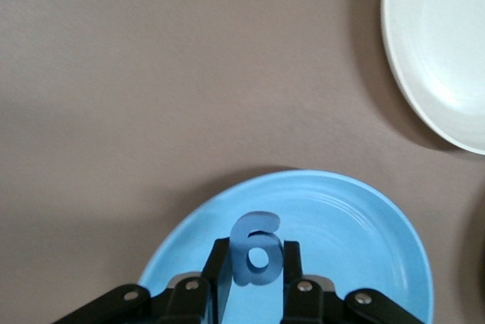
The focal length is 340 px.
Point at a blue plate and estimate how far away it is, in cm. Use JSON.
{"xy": [358, 241], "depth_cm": 23.8}
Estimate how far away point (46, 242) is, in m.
0.189
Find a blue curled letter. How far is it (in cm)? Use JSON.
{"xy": [254, 227], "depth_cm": 15.1}
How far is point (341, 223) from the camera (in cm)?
23.3
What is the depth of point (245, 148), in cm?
21.8
